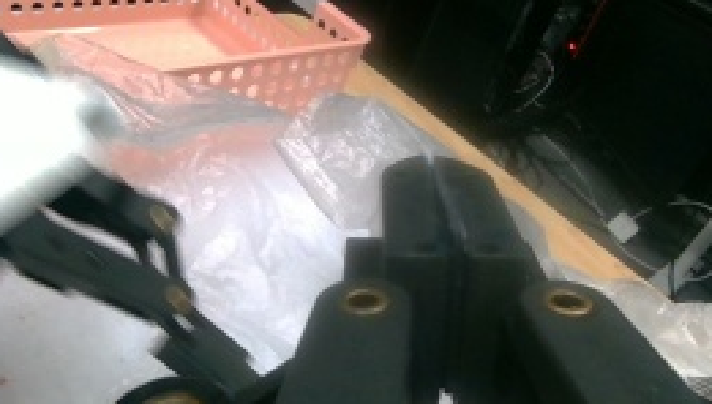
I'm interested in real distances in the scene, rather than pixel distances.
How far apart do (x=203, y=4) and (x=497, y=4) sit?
1.130m

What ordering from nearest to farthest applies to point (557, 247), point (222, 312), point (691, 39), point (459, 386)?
point (459, 386)
point (222, 312)
point (557, 247)
point (691, 39)

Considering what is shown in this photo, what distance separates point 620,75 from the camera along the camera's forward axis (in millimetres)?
1790

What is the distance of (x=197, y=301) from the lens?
1.040ft

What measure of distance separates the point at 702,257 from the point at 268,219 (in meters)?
1.540

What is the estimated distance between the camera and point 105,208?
161 millimetres

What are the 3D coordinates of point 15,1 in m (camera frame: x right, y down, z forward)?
(-0.253, -0.150, 0.448)

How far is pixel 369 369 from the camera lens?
61 mm

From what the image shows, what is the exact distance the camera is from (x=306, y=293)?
0.339m

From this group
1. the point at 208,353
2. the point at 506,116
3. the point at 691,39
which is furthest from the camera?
the point at 506,116

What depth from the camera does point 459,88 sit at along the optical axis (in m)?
1.651

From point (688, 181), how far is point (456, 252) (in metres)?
1.753

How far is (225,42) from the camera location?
1.754 ft

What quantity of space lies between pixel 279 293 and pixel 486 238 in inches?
10.42

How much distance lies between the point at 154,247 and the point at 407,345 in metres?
0.123

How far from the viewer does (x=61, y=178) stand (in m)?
0.151

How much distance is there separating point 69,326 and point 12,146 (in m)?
0.173

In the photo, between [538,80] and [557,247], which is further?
[538,80]

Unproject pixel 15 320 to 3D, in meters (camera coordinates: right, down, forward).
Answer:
(-0.158, 0.055, 0.282)

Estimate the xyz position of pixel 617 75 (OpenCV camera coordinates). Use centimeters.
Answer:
(81.6, -39.5, 179.8)

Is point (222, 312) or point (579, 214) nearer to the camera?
point (222, 312)

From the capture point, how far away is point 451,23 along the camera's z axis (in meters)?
1.502

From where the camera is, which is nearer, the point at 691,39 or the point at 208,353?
the point at 208,353
